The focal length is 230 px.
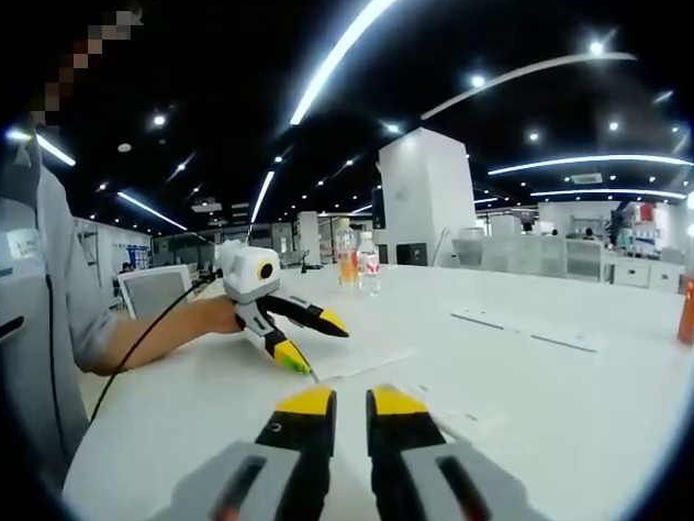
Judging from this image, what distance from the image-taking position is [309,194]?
18.058ft

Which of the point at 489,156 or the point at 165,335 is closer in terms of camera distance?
the point at 165,335

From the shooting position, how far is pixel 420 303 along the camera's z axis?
1.687 ft

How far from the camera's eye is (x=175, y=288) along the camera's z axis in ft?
2.716

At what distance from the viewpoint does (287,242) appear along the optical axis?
6.082m

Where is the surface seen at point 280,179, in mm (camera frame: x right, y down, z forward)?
(-1483, -1829, 4840)

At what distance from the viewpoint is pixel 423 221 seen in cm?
299.2

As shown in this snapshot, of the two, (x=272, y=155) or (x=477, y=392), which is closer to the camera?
(x=477, y=392)

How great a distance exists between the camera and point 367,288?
646 millimetres

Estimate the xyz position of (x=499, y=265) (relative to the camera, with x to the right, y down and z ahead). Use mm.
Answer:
(776, 12, 1002)

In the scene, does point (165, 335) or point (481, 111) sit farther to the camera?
point (481, 111)

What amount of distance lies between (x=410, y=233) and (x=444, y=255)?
2.155 ft

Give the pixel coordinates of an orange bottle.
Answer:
[687,310]

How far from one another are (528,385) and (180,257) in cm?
717.8

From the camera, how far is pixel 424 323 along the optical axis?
0.377 meters

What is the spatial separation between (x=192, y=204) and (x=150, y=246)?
1.873m

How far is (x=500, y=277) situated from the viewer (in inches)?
29.62

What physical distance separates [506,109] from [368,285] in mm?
3556
